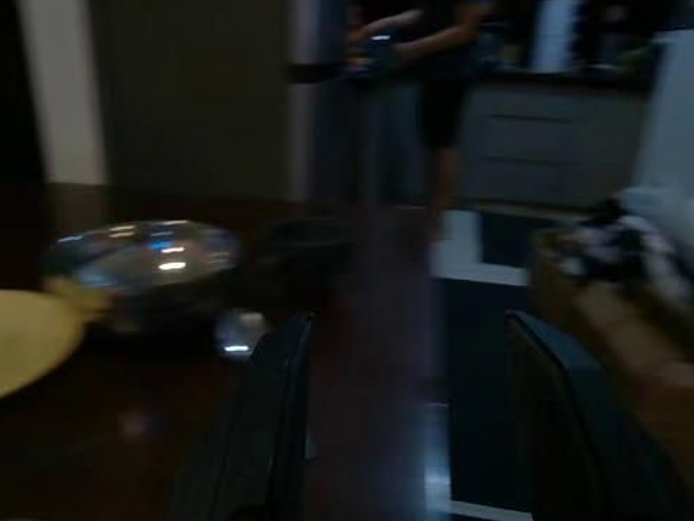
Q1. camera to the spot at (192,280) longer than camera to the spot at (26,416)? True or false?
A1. true

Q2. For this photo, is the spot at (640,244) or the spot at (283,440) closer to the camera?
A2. the spot at (283,440)

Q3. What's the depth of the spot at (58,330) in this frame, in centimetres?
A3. 47.8 centimetres

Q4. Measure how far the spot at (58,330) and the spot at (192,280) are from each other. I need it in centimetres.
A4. 12.8 centimetres

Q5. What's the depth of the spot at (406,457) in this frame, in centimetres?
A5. 37.1 centimetres

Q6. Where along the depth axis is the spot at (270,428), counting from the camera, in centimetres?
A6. 7.4 centimetres

